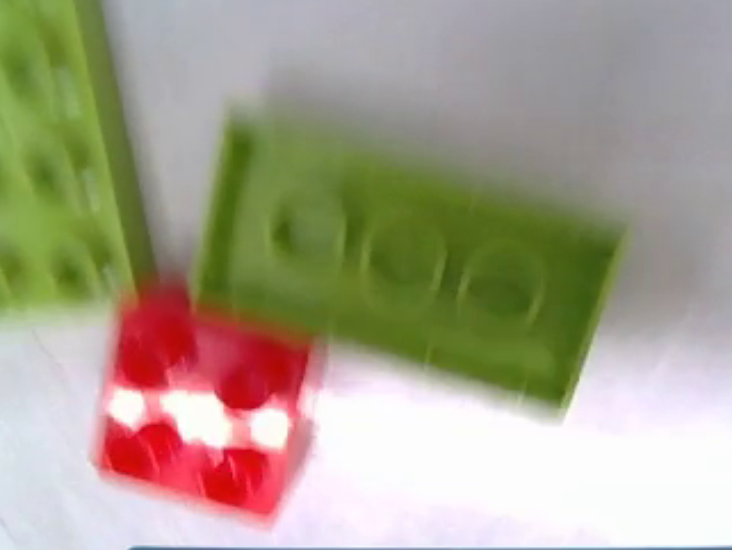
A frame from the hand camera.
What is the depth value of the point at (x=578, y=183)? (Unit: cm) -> 14.6 cm.
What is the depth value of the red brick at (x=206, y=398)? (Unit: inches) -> 5.7 in.
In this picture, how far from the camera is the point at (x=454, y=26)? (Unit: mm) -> 145 mm.
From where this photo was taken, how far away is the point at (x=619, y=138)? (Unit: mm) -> 144 mm.
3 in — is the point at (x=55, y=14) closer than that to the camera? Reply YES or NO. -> NO.
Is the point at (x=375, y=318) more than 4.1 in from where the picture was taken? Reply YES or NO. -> YES.
